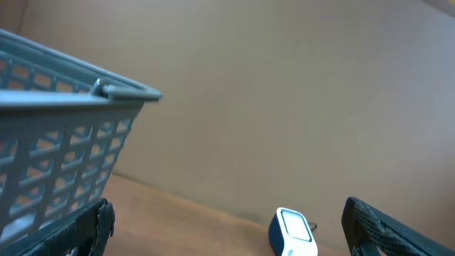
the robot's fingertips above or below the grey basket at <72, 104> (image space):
below
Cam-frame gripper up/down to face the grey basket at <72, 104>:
up
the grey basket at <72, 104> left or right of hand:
left
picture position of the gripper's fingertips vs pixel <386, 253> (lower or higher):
higher
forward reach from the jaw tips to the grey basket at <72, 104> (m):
0.06
